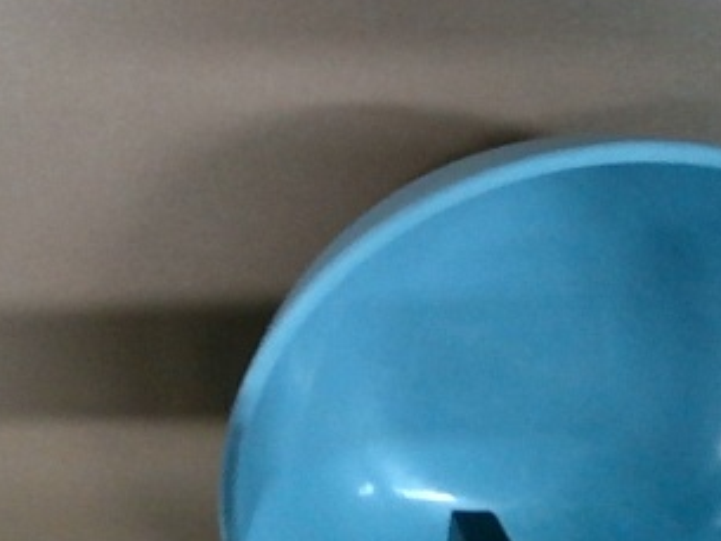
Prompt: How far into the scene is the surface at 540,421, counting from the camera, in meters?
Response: 0.223

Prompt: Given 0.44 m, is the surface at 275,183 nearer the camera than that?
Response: Yes

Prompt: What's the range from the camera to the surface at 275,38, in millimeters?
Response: 190

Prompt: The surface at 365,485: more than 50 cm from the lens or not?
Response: No

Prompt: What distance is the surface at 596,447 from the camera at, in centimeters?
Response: 22.5

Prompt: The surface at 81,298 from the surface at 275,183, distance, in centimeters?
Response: 5.3

